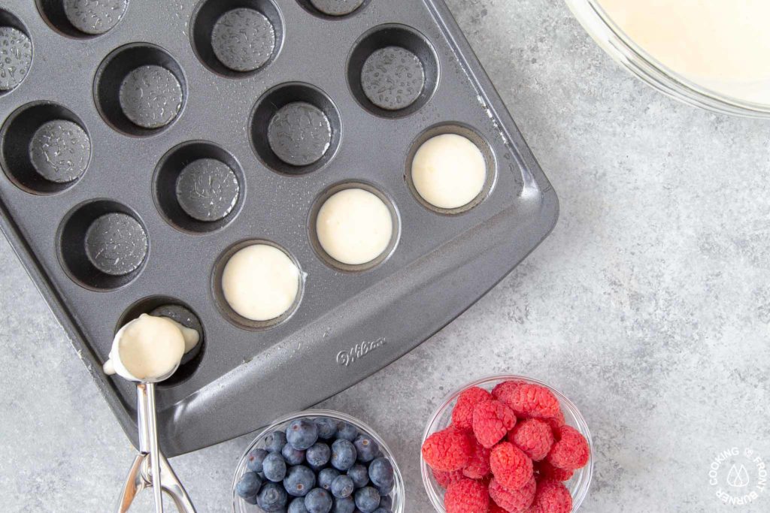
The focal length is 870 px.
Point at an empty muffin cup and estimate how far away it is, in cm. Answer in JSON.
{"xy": [392, 70], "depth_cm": 43.7}
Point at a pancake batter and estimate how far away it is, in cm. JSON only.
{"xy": [354, 226], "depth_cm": 43.0}
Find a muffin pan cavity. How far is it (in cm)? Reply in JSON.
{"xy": [198, 187], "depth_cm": 44.0}
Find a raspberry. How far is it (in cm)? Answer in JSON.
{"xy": [528, 399], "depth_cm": 39.5}
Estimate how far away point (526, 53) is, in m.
0.444
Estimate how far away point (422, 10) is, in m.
0.409
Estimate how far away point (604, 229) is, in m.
0.448
